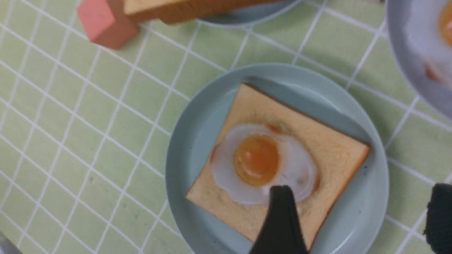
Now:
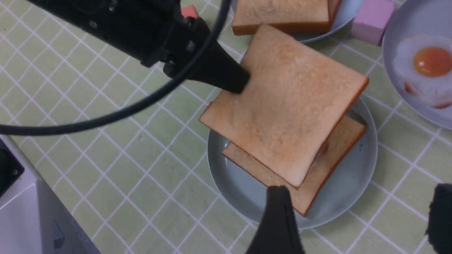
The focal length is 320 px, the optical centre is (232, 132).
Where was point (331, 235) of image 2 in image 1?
out of view
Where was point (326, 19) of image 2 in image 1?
out of view
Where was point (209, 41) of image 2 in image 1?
moved
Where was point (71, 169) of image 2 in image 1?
[30, 224]
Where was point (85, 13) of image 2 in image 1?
moved
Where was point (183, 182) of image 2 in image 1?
[151, 231]
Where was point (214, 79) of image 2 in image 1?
moved
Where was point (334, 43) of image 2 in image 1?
[312, 12]
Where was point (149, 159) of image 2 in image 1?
[108, 206]
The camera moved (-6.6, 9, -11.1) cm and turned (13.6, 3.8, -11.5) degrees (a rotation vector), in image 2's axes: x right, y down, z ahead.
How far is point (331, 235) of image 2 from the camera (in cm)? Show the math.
Match in image 1: out of view, so can't triangulate
Depth ≈ 33.7 cm
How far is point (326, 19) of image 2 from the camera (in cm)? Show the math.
Match in image 1: out of view, so can't triangulate
Depth ≈ 36.7 cm
